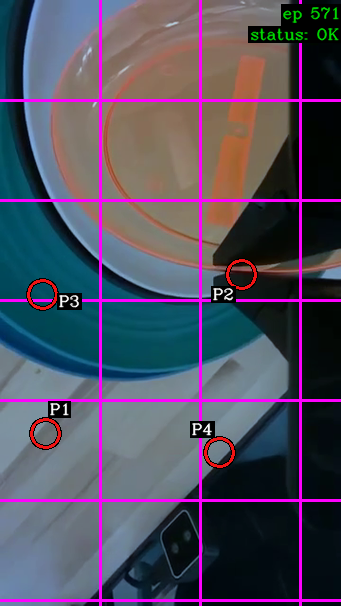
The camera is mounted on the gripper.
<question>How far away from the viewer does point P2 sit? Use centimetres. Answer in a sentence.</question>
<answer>I'd say 8.4 cm.</answer>
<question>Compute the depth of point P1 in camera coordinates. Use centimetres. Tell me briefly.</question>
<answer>Somewhere near 23.8 cm.</answer>
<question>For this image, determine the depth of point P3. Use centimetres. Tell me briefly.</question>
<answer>Around 18.4 cm.</answer>
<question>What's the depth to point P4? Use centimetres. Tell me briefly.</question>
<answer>32.0 cm or so.</answer>
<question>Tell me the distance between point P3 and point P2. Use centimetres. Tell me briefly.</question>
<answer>About 14.0 cm apart.</answer>
